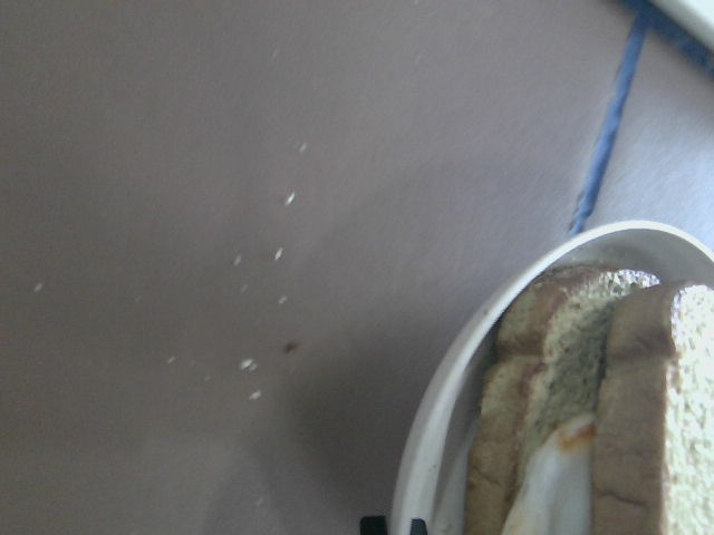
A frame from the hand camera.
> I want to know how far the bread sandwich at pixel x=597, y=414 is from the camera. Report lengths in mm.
154
